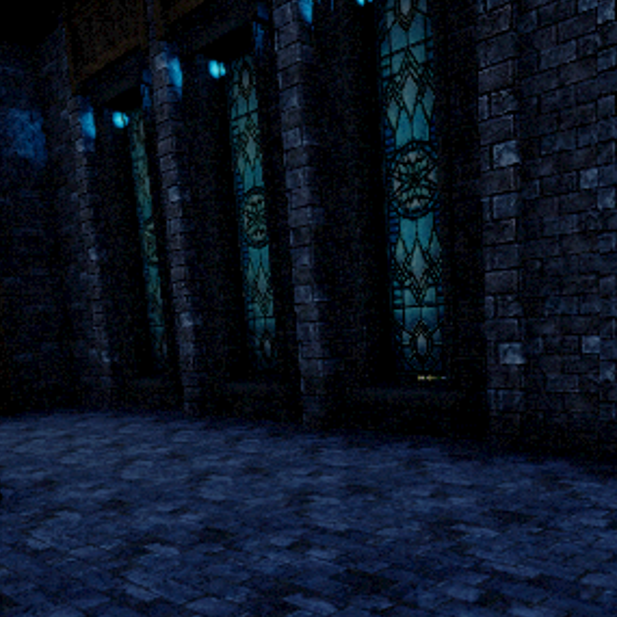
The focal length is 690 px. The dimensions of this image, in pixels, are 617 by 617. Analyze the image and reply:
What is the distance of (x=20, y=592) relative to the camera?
156 inches

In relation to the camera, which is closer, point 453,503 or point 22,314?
point 453,503

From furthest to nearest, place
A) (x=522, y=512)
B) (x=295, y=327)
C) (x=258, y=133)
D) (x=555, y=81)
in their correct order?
(x=258, y=133), (x=295, y=327), (x=555, y=81), (x=522, y=512)

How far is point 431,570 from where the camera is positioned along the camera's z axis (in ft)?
12.3

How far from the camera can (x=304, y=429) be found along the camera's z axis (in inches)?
366

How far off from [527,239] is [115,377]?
30.1 feet

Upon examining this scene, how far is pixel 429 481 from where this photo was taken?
5.87 metres

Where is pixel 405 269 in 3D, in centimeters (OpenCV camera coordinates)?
(122, -42, 865)

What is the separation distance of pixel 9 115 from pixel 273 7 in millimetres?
7361

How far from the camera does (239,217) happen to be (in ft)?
36.4

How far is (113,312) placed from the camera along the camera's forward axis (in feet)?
45.2

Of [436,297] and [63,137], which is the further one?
[63,137]

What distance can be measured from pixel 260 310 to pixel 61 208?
6.03 metres

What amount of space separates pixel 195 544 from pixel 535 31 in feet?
18.1

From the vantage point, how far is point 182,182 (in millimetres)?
11497

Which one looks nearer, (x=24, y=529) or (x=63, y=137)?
(x=24, y=529)

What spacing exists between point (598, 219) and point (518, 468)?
237cm

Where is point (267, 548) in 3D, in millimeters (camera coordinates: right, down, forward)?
(-266, 1596, 4386)

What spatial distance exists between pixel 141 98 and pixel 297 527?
9317mm

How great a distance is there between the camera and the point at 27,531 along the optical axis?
526 cm

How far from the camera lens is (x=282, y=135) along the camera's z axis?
374 inches

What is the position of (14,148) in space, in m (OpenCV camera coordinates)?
(-5.65, -2.94, 14.60)

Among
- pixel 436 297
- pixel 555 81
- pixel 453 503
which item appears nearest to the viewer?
pixel 453 503
